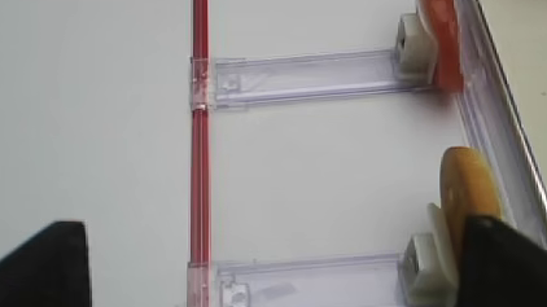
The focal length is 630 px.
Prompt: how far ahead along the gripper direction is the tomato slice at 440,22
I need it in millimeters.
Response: 248

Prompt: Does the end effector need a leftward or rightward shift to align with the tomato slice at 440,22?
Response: right

